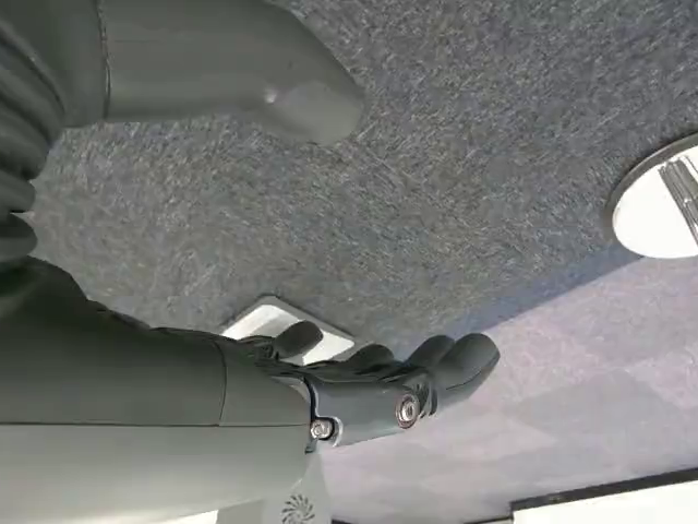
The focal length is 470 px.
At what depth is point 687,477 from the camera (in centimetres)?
180.4

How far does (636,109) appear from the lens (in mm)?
736

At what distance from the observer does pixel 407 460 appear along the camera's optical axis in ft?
6.488

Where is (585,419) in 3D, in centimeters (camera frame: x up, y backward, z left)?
(-53.9, -156.7, -80.7)

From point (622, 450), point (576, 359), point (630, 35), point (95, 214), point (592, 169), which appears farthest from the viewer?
point (622, 450)

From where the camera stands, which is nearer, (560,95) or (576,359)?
(560,95)

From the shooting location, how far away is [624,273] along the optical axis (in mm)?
1021

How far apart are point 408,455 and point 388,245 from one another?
1.253m

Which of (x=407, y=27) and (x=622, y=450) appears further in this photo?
(x=622, y=450)

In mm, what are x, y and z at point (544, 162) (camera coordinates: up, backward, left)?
(178, -825, -349)

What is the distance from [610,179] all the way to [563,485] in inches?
69.62

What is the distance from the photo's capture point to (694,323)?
1136 mm

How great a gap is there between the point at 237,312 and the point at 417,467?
4.041 feet

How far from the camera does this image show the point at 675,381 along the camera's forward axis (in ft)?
4.415

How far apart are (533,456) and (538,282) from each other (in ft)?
3.643

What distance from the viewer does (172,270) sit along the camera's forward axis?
1.143 metres

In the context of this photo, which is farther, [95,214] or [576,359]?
[576,359]

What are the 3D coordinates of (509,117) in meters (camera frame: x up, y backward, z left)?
(0.239, -0.767, -0.266)

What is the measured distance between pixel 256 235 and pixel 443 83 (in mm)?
504

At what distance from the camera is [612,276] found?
103.3 centimetres

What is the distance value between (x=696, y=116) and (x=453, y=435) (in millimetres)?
1350

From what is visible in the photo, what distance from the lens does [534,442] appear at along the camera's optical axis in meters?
1.730

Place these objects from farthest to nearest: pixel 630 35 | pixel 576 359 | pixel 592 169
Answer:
pixel 576 359 > pixel 592 169 > pixel 630 35
